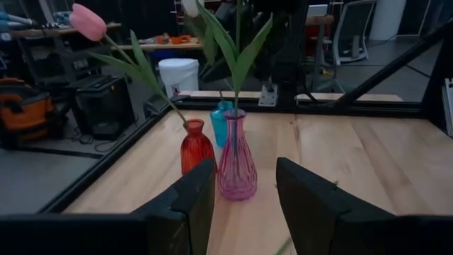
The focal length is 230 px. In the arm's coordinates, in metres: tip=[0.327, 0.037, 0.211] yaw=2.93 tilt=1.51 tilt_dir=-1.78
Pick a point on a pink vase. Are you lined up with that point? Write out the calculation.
Pink vase: pixel (237, 163)
Going straight down, the gripper lands: below the image
Gap right in the image ≈ -0.001 m
Gap up in the image ≈ 0.214 m
Image right, in the arm's axes = (cos(yaw), sin(yaw)) = (cos(2.93), sin(2.93)) = (-0.978, 0.210)
Image up, in the arm's axes = (-sin(yaw), cos(yaw)) = (-0.210, -0.978)
Move = gap right * image right + gap up * image up = -0.001 * (-0.978, 0.210) + 0.214 * (-0.210, -0.978) = (-0.044, -0.210) m
Target = tip + move = (0.327, 0.037) + (-0.044, -0.210) = (0.283, -0.173) m
Length of the move = sqrt((-0.044)^2 + (-0.210)^2) = 0.215 m
Lined up (within 0.02 m)? 0.215 >= 0.02, so no
